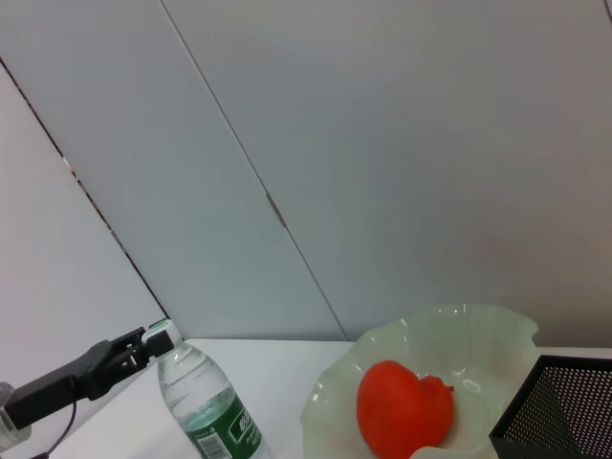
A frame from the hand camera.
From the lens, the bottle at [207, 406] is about 534 millimeters away.
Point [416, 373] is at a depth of 572 millimeters.
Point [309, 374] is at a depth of 698 millimeters.
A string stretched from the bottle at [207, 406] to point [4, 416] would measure 171 millimeters.
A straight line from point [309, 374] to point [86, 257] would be 448 millimeters long.
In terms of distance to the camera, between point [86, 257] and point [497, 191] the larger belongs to point [86, 257].
